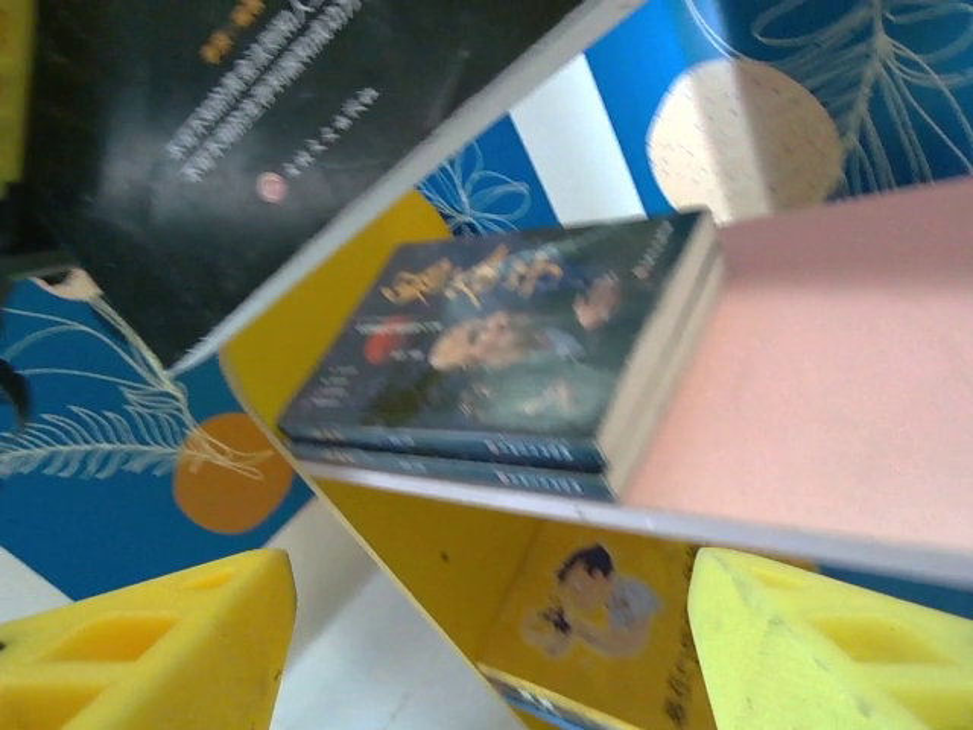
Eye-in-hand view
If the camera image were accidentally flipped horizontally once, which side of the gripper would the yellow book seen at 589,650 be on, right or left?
Left.
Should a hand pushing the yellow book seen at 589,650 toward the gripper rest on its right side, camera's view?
Yes.
